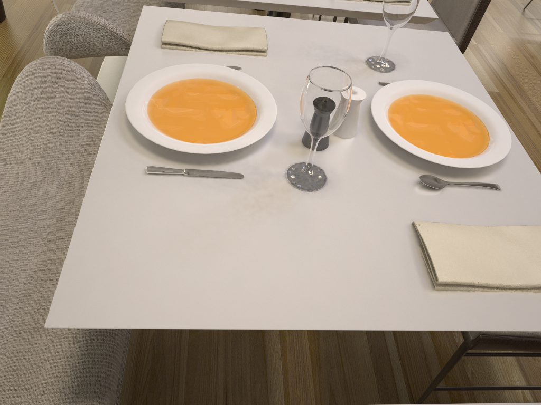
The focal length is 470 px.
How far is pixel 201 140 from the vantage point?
0.94 metres

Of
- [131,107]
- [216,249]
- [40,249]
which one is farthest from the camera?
[40,249]

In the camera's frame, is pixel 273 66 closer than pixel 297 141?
No

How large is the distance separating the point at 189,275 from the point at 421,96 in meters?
0.74

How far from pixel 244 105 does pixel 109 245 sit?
1.45 feet

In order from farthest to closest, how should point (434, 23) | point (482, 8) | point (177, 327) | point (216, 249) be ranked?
point (434, 23) → point (482, 8) → point (216, 249) → point (177, 327)

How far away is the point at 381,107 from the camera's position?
3.54 feet

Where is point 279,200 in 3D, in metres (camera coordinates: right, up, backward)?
(0.02, -0.03, -0.88)

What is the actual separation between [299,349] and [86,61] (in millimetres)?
1860

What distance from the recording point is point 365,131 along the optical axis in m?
1.06

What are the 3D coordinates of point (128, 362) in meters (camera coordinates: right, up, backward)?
(-0.42, -0.53, -1.39)

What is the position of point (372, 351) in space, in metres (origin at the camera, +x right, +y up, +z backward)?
(0.33, -0.54, -1.50)

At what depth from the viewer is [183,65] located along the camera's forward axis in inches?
43.3

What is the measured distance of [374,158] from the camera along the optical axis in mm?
995

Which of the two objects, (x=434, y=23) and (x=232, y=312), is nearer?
(x=232, y=312)

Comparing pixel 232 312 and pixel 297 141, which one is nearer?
pixel 232 312

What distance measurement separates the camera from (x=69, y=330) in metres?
0.91

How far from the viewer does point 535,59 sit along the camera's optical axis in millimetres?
3086

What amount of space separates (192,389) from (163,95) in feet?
2.81

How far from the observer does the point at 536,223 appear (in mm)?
913

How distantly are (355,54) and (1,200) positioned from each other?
1016mm

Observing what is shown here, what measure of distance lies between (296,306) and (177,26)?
2.81 ft

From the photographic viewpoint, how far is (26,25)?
265 centimetres
